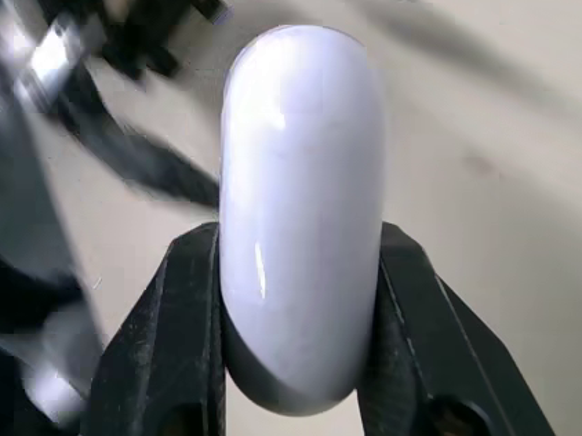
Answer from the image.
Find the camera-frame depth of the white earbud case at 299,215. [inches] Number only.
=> 2.5
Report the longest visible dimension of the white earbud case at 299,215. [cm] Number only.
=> 5.0
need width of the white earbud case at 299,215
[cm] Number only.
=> 2.1
